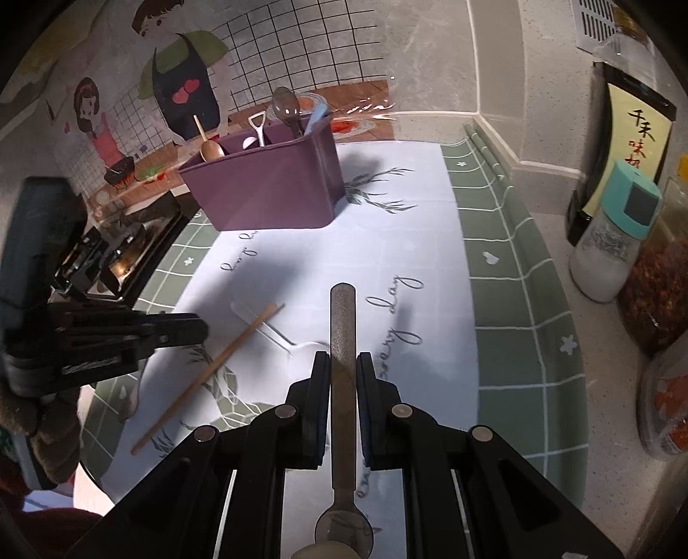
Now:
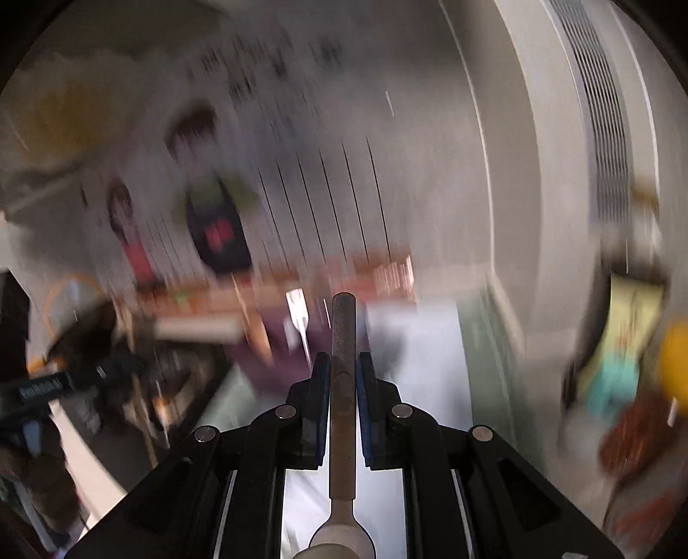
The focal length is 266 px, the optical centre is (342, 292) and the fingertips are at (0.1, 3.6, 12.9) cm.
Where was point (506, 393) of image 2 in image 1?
[508, 232]
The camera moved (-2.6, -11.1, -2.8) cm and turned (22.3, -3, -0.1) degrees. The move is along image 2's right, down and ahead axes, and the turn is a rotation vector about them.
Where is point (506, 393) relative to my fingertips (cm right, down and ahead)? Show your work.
Same point in image 1: (508, 232)
Lens distortion: too large to triangulate
Depth by eye ≈ 27.0 cm
Right of the camera ≈ 20.7 cm
Down from the camera ≈ 12.7 cm
Offset = (right, down, depth) - fingertips = (20.7, 12.7, 27.0) - (0.1, 3.6, 12.9) = (20.6, 9.1, 14.1) cm
Between the fingers? no
